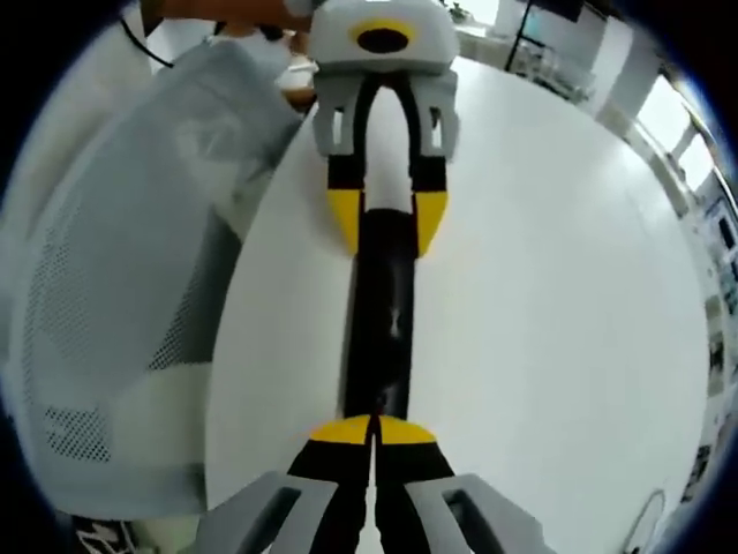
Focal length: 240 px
Estimate how far from the lens the remote at (378, 323) is. Answer: 14.2 cm
Give the depth of the spot at pixel (439, 462) relative to the camera. Answer: 6.5 cm
From where this photo was taken, how far away is the counter at (554, 323)? Answer: 15.8 cm
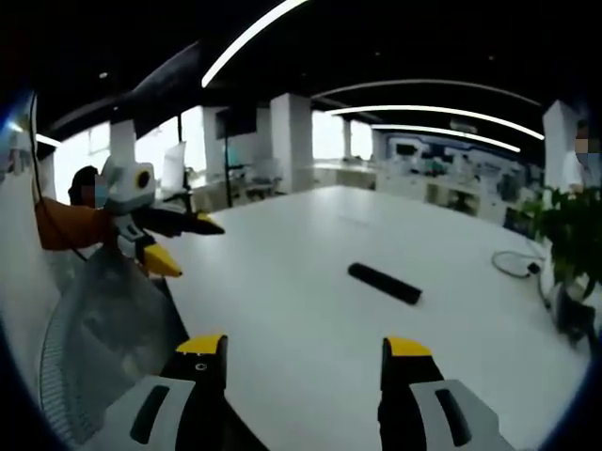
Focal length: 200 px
Estimate how far from the lens the spot at pixel (262, 267) is. Answer: 40.8 cm
Give the depth of the spot at pixel (304, 99) relative to the camera. Answer: 352.6 cm
From where this photo was taken, how far away is the spot at pixel (307, 278)? Answer: 37.1 cm
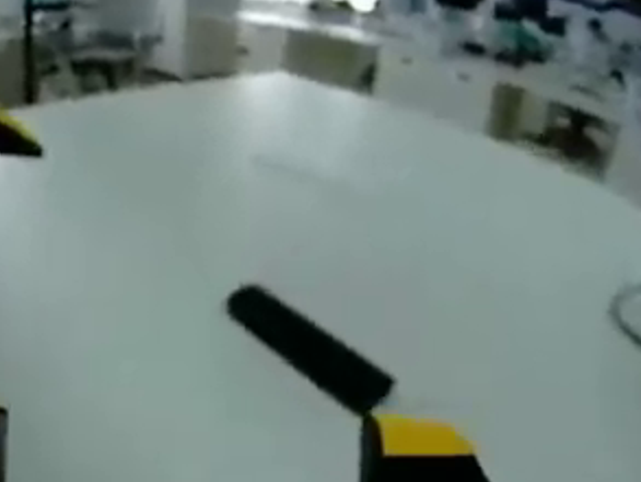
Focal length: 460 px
Estimate how far from the lens the spot at pixel (125, 20) is. Answer: 316.3 cm
Give the depth of the spot at pixel (462, 108) relative to the camera. Answer: 274.1 cm
From where this photo was taken, how far away is the spot at pixel (432, 40)? Answer: 321.8 cm
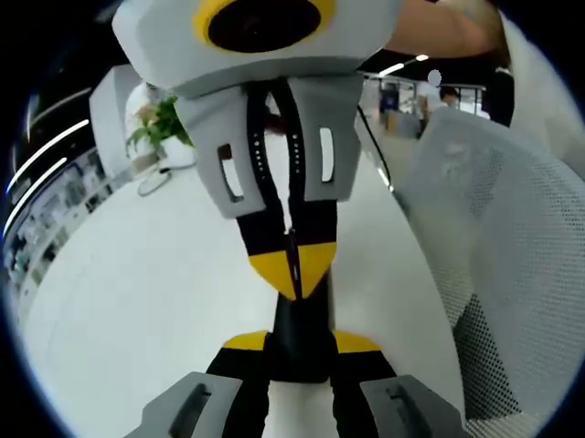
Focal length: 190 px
Estimate how far from the lens the plant at (160, 123) is. Answer: 39.8 cm
Give the depth of the spot at pixel (186, 146) relative to the camera. Answer: 50.6 cm
From where this photo was taken, how far away is the remote at (300, 333)? Answer: 11.4 cm
